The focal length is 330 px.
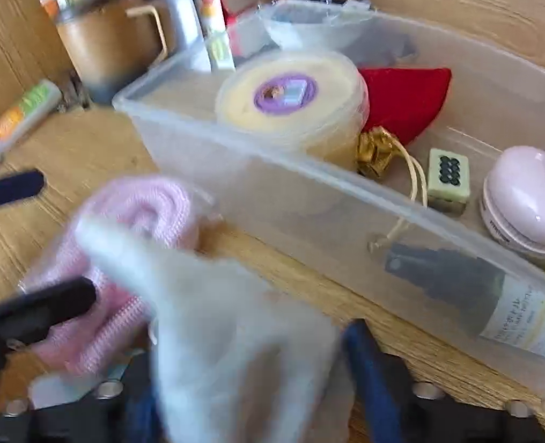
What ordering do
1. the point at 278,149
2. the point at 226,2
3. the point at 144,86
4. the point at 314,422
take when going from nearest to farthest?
the point at 314,422
the point at 278,149
the point at 144,86
the point at 226,2

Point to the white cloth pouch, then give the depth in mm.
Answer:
(237, 370), 73 mm

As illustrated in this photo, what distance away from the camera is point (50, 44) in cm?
32.1

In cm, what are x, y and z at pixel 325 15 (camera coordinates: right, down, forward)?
(3.9, -15.2, 20.9)

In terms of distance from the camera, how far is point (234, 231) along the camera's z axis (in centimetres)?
18.1

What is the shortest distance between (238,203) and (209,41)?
0.346 ft

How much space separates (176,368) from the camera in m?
0.070

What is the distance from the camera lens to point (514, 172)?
134 millimetres

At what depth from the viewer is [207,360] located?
2.83 inches

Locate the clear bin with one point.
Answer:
(431, 232)

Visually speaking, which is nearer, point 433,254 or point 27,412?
point 27,412

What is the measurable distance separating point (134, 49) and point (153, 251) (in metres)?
0.263

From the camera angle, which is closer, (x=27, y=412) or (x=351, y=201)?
(x=27, y=412)

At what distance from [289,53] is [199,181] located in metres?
0.080

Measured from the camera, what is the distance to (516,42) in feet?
0.686

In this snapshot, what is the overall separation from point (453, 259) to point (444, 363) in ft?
0.220

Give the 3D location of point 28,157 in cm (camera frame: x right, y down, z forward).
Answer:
(-25.2, -7.2, 27.3)

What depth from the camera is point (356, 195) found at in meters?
0.096

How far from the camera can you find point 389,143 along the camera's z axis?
0.173 m
